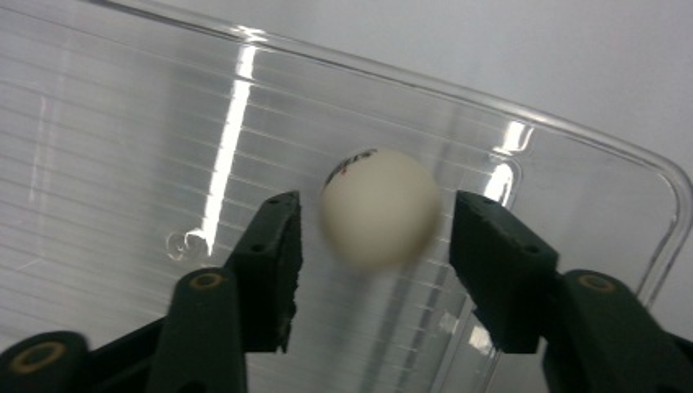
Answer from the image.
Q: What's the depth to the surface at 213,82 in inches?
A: 5.7
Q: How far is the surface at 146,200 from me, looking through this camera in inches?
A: 6.1
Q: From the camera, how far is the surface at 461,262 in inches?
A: 3.6
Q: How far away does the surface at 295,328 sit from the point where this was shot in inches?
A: 6.4
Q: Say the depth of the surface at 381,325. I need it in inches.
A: 6.2
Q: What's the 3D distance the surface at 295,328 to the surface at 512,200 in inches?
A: 4.3
